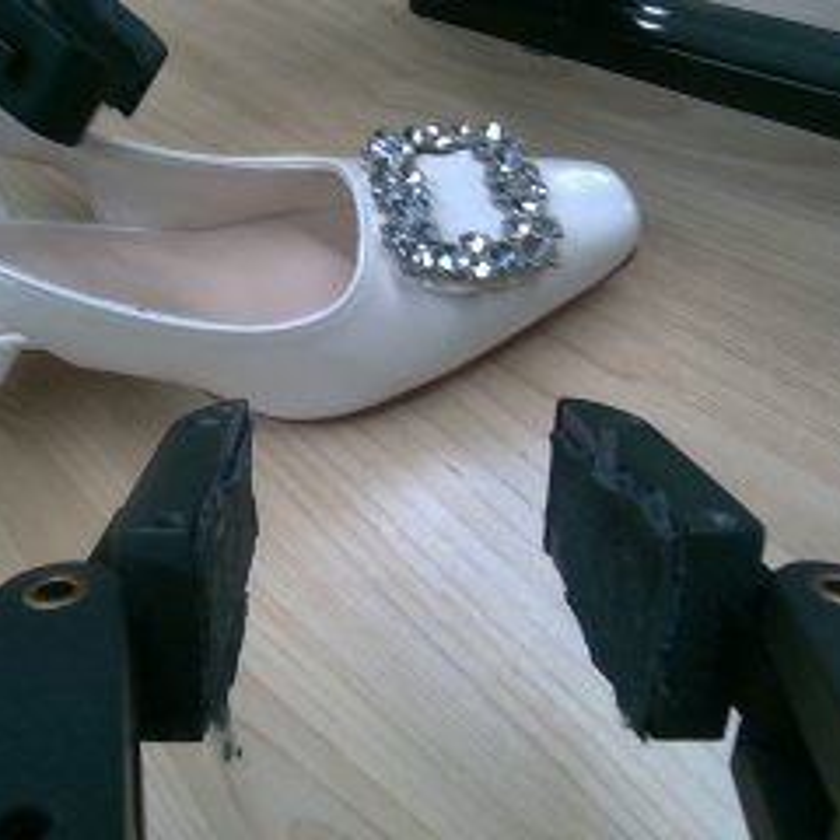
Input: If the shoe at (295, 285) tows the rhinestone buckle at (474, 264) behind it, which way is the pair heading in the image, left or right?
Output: Left.
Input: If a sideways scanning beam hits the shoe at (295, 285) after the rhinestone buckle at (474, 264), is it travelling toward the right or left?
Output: Left.
